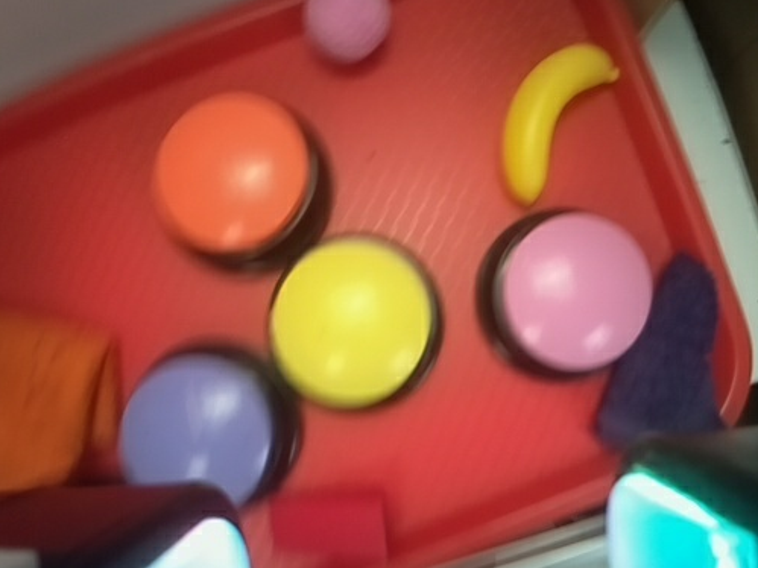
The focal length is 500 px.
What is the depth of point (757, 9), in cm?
24.3
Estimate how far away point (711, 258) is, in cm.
25.3
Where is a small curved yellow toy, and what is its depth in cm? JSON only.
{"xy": [546, 111], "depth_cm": 24.6}
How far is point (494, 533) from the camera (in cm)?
24.9
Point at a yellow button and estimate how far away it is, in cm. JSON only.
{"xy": [351, 321], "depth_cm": 22.5}
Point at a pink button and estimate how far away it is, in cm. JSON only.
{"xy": [574, 290], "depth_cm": 22.8}
